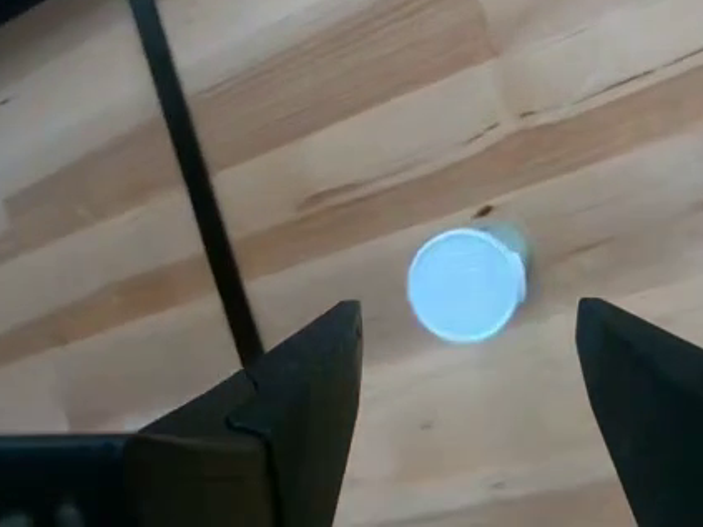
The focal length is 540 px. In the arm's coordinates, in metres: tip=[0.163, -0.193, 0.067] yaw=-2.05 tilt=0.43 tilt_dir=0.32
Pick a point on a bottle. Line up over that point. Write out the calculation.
Bottle: at (466, 283)
Going straight down, the gripper lands at: (500, 301)
Gap right in the picture ≈ -0.008 m
Gap up in the picture ≈ 0.004 m
Picture right, in the arm's axes = (cos(yaw), sin(yaw)) = (cos(-2.05), sin(-2.05)) = (-0.461, -0.887)
Picture up, in the arm's axes = (-sin(yaw), cos(yaw)) = (0.887, -0.461)
Move = gap right × picture right + gap up × picture up = -0.008 × (-0.461, -0.887) + 0.004 × (0.887, -0.461) = (0.007, 0.005) m
Target = tip + move = (0.163, -0.193) + (0.007, 0.005) = (0.170, -0.188) m
Length of the move = √(0.007² + 0.005²) = 0.009 m
Lined up already (within 0.02 m)? 0.009 < 0.02, so yes
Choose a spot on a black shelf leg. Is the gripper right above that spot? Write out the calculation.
Black shelf leg: at (193, 180)
Going straight down, the gripper lands at: (500, 301)
Gap right in the picture ≈ -0.138 m
Gap up in the picture ≈ 0.031 m
Picture right, in the arm's axes = (cos(yaw), sin(yaw)) = (cos(-2.05), sin(-2.05)) = (-0.461, -0.887)
Picture up, in the arm's axes = (-sin(yaw), cos(yaw)) = (0.887, -0.461)
Move = gap right × picture right + gap up × picture up = -0.138 × (-0.461, -0.887) + 0.031 × (0.887, -0.461) = (0.091, 0.108) m
Target = tip + move = (0.163, -0.193) + (0.091, 0.108) = (0.254, -0.085) m
Length of the move = √(0.091² + 0.108²) = 0.141 m
Lined up (within 0.02 m)? 0.141 ≥ 0.02, so no
